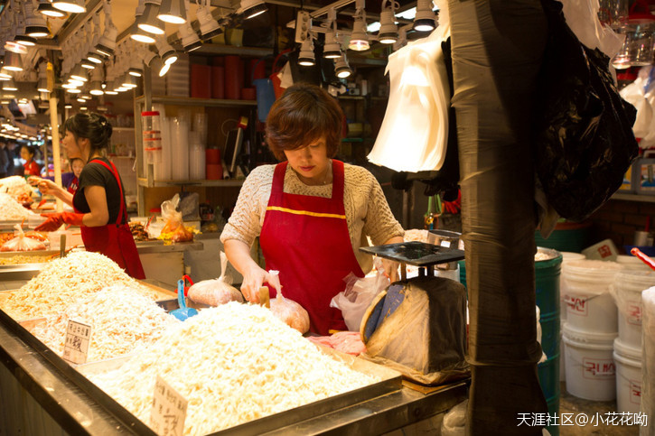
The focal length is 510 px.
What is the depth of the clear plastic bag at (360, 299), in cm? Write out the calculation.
Endpoints: (381, 259), (343, 319)
Actual size: about 23.5 cm
Size in the image = sqrt((381 - 343)^2 + (319 - 259)^2) = 71 px
Depth = focal length * actual size / size in the image = 510 * 23.5 / 71 = 168.8 cm
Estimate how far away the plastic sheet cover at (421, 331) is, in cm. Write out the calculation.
Endpoints: (359, 330), (466, 330)
Actual size: about 27.1 cm
Size in the image = 466 - 359 = 107 px
Depth = focal length * actual size / size in the image = 510 * 27.1 / 107 = 129.2 cm
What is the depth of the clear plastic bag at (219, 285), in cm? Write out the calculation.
Endpoints: (187, 296), (242, 296)
Actual size: about 21.1 cm
Size in the image = 242 - 187 = 55 px
Depth = focal length * actual size / size in the image = 510 * 21.1 / 55 = 195.7 cm
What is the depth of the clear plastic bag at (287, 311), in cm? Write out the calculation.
Endpoints: (270, 299), (309, 329)
Actual size: about 16.3 cm
Size in the image = sqrt((309 - 270)^2 + (329 - 299)^2) = 49 px
Depth = focal length * actual size / size in the image = 510 * 16.3 / 49 = 169.7 cm
